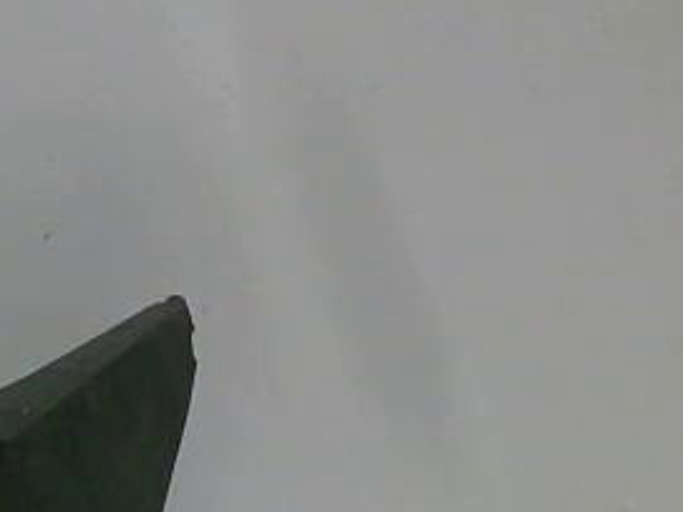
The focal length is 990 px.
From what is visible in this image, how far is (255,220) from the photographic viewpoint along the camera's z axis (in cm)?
33.9

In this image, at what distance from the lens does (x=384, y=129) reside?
346 mm

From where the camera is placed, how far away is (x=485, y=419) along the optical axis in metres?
0.339

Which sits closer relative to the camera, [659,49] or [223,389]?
[223,389]

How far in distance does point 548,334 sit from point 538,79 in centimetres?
9.3

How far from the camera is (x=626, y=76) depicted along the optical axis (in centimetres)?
35.7

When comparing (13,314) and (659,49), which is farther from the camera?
(659,49)

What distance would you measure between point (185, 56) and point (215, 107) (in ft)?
0.067

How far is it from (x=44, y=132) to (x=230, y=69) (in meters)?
0.064

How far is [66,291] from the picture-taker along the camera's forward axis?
33.1 cm

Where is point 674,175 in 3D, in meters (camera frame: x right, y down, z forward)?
(0.124, -0.030, 0.354)

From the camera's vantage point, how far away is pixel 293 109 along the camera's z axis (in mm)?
344

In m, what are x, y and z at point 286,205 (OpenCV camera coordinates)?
(-0.018, -0.018, 0.340)

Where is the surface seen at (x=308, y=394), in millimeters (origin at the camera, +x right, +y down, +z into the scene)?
(-10, 46, 334)

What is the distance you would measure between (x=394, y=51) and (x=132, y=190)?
0.334ft

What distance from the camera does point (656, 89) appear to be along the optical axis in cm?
35.7

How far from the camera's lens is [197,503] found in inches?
12.90

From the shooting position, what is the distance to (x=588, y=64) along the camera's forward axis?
0.356 m

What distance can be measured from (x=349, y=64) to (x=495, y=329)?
10.6 cm

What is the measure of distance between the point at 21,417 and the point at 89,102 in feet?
0.816
